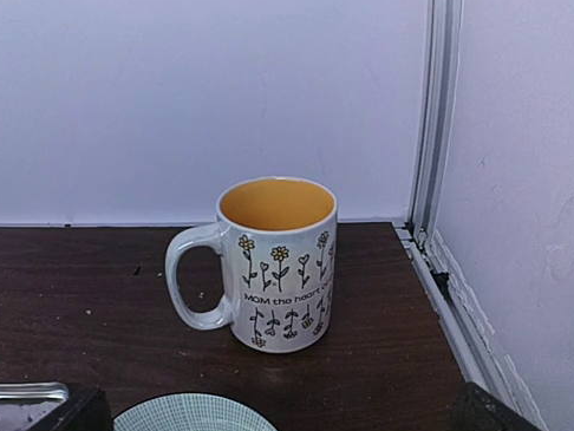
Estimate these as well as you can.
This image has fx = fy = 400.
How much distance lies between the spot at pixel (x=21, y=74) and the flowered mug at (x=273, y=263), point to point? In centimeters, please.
42.1 cm.
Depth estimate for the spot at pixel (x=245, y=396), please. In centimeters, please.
27.6 cm.
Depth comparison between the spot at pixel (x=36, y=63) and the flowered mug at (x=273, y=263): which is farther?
The spot at pixel (x=36, y=63).
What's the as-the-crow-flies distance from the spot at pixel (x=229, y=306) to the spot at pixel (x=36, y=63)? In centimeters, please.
39.0 cm.
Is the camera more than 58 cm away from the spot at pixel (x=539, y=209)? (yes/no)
No.
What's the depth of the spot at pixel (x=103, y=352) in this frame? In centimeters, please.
30.3 cm.
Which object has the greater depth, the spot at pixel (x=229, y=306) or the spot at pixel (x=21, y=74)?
The spot at pixel (x=21, y=74).
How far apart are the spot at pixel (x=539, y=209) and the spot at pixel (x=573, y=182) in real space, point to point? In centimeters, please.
4.8 cm.
